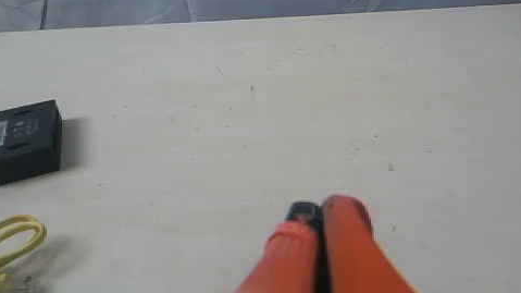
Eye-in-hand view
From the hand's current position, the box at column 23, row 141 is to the left.
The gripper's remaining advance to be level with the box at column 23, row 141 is 30.5 centimeters.
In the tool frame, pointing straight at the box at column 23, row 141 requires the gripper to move down.
